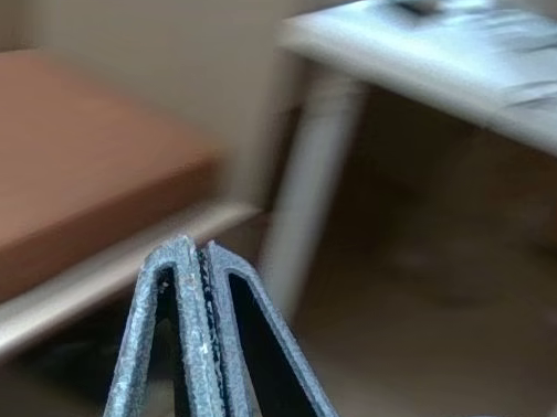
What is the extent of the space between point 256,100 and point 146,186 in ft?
0.72

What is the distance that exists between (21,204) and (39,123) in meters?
0.21

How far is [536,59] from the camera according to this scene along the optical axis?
3.351ft

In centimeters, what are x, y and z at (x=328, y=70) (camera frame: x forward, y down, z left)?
(110.5, -19.7, -6.5)

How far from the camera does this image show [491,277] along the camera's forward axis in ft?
6.10

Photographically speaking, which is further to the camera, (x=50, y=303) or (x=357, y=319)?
(x=357, y=319)

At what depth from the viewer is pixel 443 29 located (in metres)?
1.06

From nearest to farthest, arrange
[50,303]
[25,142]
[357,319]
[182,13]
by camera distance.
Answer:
[50,303], [25,142], [182,13], [357,319]

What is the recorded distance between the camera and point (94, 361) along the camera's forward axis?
122.2 cm

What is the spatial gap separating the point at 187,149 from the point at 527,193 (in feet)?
3.31

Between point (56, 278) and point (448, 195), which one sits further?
point (448, 195)

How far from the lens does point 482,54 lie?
1.00m

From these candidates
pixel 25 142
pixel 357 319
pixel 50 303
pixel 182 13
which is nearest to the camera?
pixel 50 303

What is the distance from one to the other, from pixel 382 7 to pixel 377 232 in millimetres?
1008

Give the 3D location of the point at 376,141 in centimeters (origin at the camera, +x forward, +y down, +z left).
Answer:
(230.1, -19.3, -27.7)

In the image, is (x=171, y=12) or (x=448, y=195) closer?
(x=171, y=12)

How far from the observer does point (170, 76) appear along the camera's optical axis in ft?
3.73

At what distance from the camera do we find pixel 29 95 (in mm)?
1055

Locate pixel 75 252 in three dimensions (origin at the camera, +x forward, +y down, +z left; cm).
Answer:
(87.0, 5.3, 25.3)

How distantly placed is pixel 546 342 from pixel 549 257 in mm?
417

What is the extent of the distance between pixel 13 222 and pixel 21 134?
213mm

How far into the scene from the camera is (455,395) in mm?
1555

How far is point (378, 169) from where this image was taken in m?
2.32
